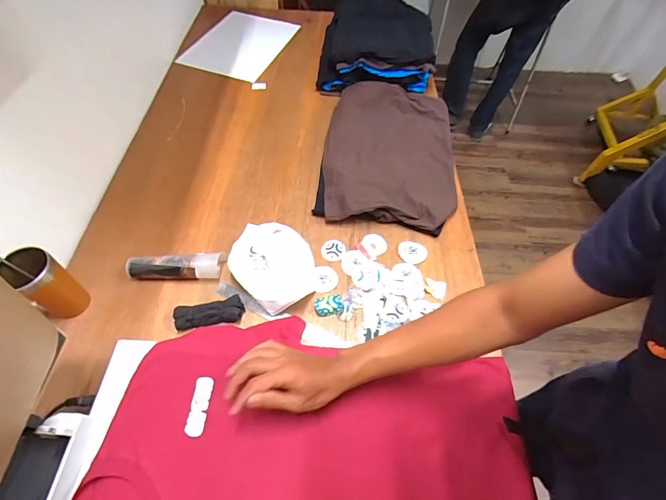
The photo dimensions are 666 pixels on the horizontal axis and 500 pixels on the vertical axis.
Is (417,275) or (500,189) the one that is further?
(500,189)

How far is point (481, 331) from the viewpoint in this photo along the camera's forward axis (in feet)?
1.359

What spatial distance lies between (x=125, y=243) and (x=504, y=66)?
2372 mm

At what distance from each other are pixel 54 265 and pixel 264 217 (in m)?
0.402

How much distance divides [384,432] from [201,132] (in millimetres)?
907

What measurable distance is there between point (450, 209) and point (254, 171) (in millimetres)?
553

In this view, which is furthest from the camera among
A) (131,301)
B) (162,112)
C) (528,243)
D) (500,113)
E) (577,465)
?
(500,113)

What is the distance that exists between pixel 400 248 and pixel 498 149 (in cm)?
187.3

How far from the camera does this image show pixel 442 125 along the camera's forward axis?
103.7 centimetres

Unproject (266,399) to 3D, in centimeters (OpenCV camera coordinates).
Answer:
(-8.6, 19.3, 44.2)

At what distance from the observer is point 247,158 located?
0.923 metres

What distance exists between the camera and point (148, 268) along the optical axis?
0.684 m

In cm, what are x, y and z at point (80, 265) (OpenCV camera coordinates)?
(-53.8, 3.2, 72.8)

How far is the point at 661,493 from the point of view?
0.303m

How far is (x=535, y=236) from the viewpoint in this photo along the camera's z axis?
6.076ft

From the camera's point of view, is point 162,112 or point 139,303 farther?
point 162,112

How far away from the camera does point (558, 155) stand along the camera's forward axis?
2255 millimetres

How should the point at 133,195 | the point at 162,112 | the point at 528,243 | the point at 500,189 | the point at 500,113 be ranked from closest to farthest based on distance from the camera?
the point at 133,195 → the point at 162,112 → the point at 528,243 → the point at 500,189 → the point at 500,113

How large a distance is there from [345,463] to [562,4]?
2.456 metres

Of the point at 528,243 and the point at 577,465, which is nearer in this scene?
the point at 577,465

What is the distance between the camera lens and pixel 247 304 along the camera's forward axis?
27.42 inches

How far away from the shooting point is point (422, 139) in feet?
3.340

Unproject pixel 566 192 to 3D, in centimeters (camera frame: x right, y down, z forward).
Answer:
(140.8, -35.0, 206.0)
